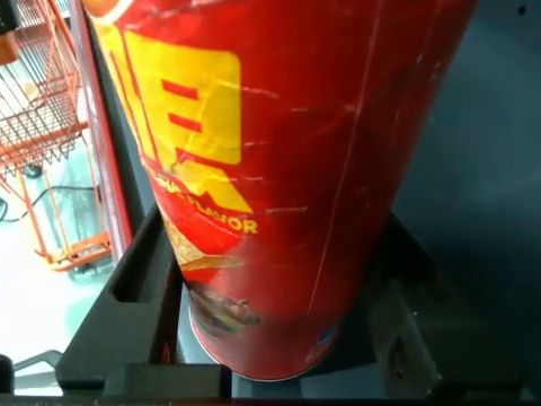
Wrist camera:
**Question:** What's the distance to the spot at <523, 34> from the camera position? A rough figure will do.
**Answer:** 28 centimetres.

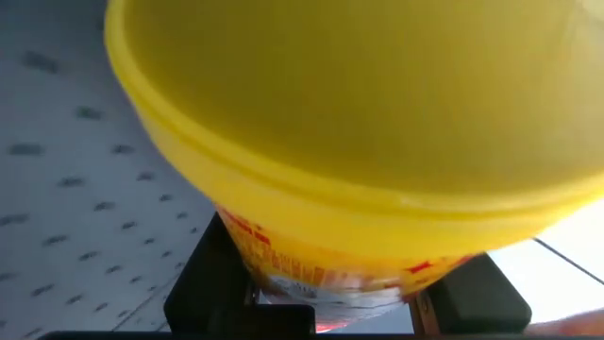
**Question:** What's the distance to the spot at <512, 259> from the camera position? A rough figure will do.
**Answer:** 30 centimetres.

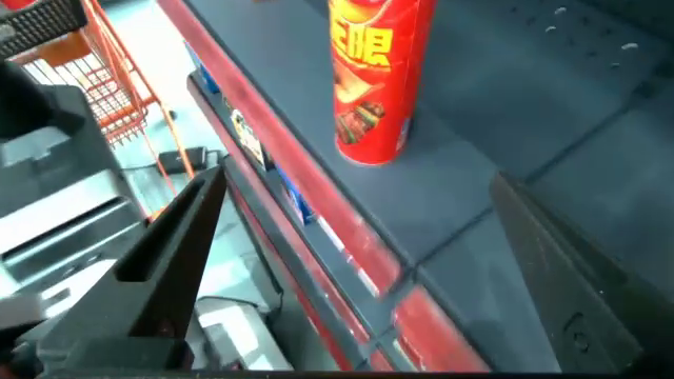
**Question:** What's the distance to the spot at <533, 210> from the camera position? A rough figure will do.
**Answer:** 10 centimetres.

